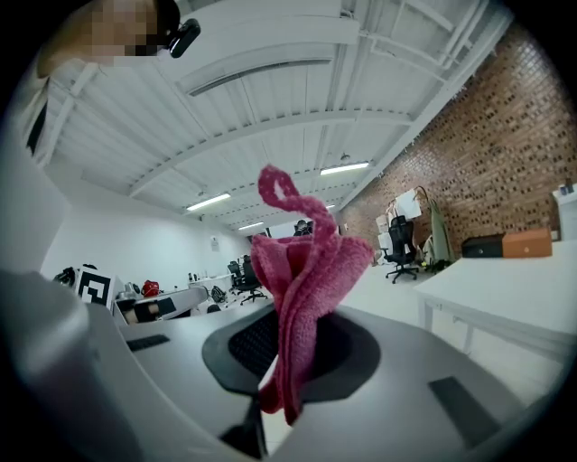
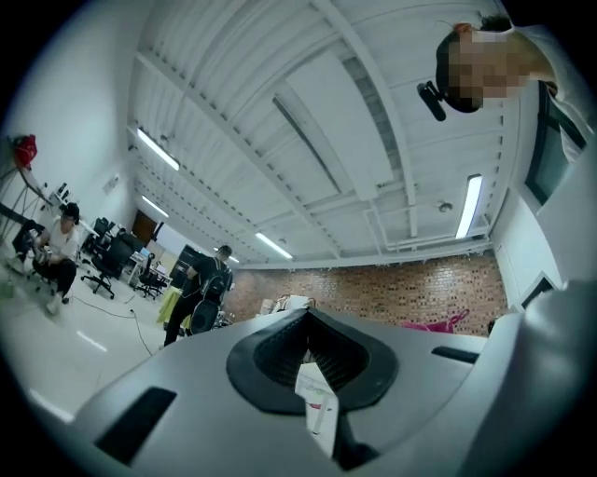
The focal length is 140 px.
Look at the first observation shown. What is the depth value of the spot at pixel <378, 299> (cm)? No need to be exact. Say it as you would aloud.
one hundred seventy-one centimetres
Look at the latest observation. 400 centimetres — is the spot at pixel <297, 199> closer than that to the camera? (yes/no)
yes
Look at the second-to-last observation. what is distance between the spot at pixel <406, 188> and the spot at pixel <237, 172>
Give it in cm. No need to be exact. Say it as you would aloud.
three hundred eighty centimetres
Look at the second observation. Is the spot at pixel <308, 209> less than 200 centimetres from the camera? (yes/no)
no
